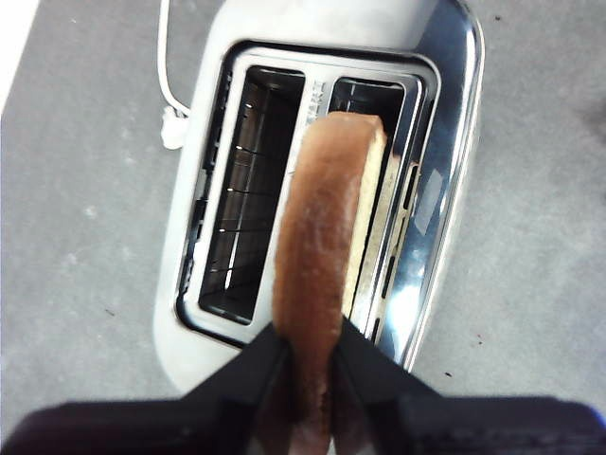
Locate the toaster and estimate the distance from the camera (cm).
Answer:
[445,141], 20.0 cm

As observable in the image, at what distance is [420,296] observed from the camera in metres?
0.206

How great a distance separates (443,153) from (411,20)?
0.214 feet

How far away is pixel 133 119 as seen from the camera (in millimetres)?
492

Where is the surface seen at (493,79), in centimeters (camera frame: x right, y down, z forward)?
(15.3, -12.4, 36.0)

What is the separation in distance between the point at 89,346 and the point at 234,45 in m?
0.433

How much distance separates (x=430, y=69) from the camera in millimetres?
205

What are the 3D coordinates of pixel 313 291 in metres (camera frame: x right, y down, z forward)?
(0.001, 0.014, 0.095)

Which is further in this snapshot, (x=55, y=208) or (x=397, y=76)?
(x=55, y=208)

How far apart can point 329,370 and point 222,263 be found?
18.0cm

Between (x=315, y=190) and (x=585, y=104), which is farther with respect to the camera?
(x=585, y=104)

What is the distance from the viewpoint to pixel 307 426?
0.104 meters

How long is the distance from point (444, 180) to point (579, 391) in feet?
0.842

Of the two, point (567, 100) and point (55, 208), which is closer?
point (567, 100)

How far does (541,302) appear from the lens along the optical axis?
35.0 centimetres

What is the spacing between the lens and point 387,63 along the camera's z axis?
213 millimetres

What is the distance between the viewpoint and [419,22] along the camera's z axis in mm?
204

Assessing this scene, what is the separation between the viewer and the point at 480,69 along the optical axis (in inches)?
7.93
